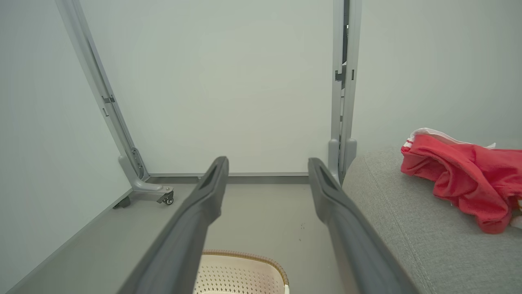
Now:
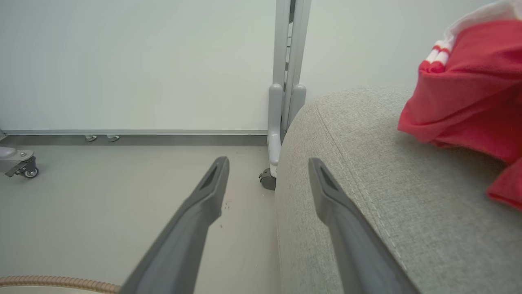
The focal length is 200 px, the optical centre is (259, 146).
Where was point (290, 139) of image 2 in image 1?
[349, 177]
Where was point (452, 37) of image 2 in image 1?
[413, 136]
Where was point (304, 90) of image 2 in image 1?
[355, 142]
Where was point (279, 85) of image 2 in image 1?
[336, 140]
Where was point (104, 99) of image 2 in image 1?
[217, 153]
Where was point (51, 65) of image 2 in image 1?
[190, 133]
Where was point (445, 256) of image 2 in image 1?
[413, 215]
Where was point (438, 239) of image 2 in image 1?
[412, 211]
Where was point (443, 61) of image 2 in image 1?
[409, 146]
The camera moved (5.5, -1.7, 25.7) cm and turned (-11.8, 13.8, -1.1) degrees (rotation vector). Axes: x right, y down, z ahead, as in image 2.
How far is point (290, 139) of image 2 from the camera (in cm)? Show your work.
Same point in image 1: (349, 177)
Lens distortion: small
Without the rotation = (349, 177) rotated by (11.8, -13.8, 1.1) degrees = (295, 136)
Shift in x = 295 − 290 = 5 px, too small to triangulate
Depth ≈ 29.7 cm
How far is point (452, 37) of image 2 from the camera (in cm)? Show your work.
Same point in image 1: (413, 136)
Lens distortion: too large to triangulate
Depth ≈ 12.0 cm
